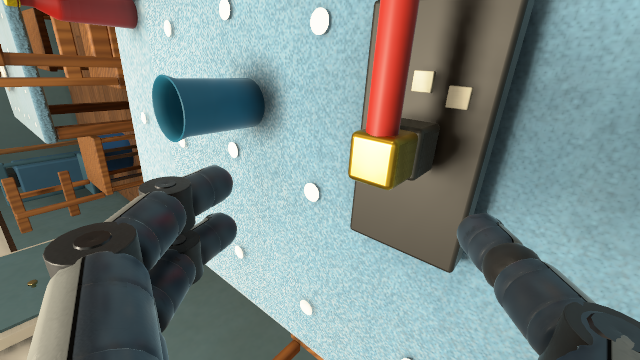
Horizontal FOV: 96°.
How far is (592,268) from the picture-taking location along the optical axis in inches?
8.65

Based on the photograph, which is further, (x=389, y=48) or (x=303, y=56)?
(x=303, y=56)

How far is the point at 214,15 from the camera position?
42.1cm

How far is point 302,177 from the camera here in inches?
15.45

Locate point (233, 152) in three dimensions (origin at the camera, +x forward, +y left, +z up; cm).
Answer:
(47.4, 14.1, 4.5)

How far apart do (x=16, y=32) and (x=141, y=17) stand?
1489 millimetres

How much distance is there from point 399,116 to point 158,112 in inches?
12.10

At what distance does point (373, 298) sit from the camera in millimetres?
368

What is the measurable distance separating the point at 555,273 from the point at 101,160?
2587 mm

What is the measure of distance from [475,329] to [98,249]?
33.5cm

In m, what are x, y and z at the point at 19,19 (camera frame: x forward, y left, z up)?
(1.417, 1.467, 0.783)

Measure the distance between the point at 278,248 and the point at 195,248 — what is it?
0.37 metres

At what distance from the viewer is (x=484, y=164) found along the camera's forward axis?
22.8cm

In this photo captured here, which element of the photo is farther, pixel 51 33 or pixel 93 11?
pixel 51 33

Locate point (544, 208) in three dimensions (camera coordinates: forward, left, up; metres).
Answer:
(0.229, -0.177, -0.022)

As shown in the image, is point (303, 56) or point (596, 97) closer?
point (596, 97)

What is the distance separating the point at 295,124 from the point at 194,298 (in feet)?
7.10

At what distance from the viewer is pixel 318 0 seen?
0.31 m

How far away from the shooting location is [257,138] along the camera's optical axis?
1.416 feet

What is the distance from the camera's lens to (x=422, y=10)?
8.56 inches

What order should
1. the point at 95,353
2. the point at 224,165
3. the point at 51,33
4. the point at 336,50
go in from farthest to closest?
the point at 51,33, the point at 224,165, the point at 336,50, the point at 95,353

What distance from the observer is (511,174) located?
0.24 metres

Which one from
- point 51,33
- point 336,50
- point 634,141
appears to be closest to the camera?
point 634,141
